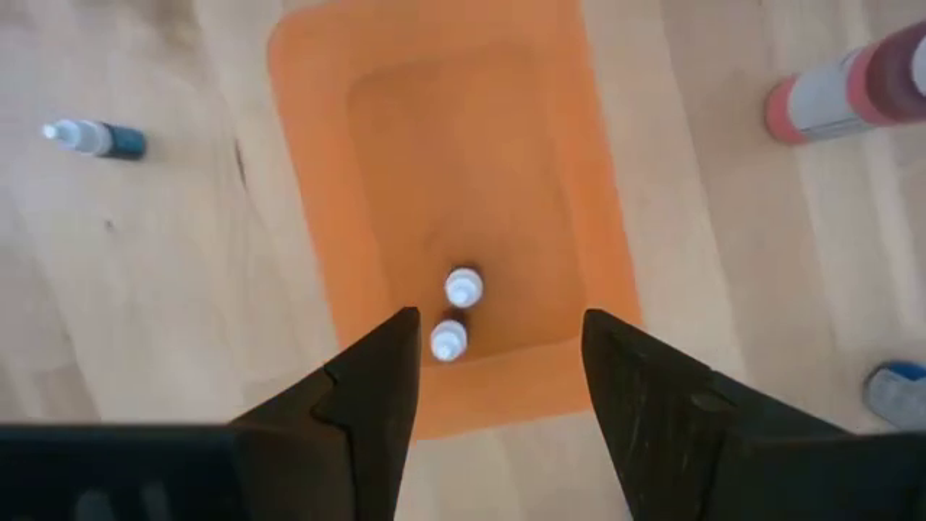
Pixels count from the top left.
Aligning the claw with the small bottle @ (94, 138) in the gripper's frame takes 0.196 metres to the left and 0.032 metres up.
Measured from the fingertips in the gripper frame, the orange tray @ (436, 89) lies 0.026 metres to the left, 0.054 metres up and 0.169 metres forward.
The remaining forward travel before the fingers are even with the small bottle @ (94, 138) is 0.143 metres.
